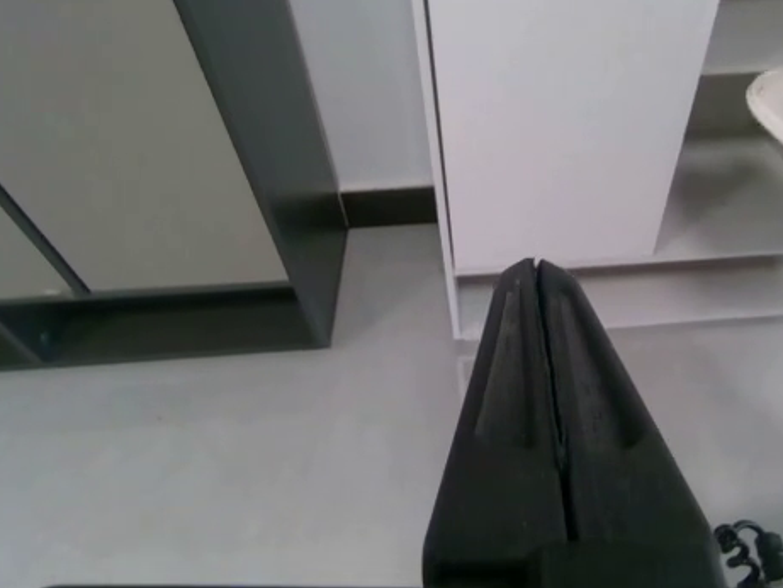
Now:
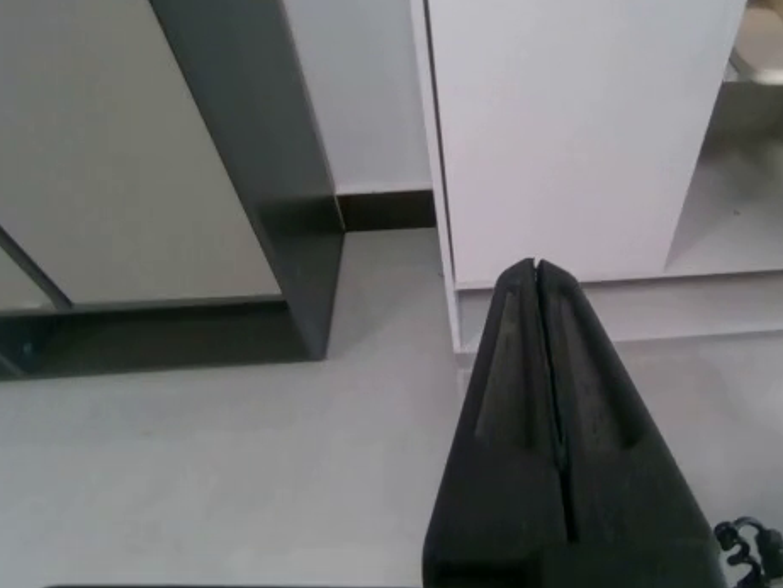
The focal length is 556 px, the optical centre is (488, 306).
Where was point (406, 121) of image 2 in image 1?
[407, 120]
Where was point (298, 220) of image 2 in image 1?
[304, 212]
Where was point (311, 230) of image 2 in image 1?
[317, 223]
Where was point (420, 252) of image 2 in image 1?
[421, 247]
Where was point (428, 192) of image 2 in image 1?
[430, 189]
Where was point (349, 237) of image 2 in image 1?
[352, 233]
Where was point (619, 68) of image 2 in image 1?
[604, 61]
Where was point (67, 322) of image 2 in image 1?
[83, 311]
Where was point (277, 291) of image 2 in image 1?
[284, 277]
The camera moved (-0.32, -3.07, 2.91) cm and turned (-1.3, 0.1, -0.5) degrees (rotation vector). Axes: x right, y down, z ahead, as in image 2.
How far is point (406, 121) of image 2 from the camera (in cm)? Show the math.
In image 1: (407, 120)
Lens distortion: small
Without the rotation = (407, 120) rotated by (1.3, -0.1, 0.5) degrees = (407, 105)
Shift in y = 105 - 121 = -16 px
Pixels from centre = 105 - 306 = -201 px
Depth = (focal length × move down - pixels from centre × move ahead) / shift = (556 × (-3.07) - (-201) × 2.91) / (-16) = (-1706.92 - (-584.91)) / (-16) = -1122.01 / (-16) = 70.1 cm
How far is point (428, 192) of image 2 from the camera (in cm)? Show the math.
In image 1: (430, 189)
Lens distortion: small
Without the rotation = (430, 189) rotated by (1.3, -0.1, 0.5) degrees = (430, 175)
Shift in y = 175 - 192 = -17 px
Pixels from centre = 175 - 306 = -131 px
Depth = (focal length × move down - pixels from centre × move ahead) / shift = (556 × (-3.07) - (-131) × 2.91) / (-17) = (-1706.92 - (-381.21)) / (-17) = -1325.71 / (-17) = 78.0 cm
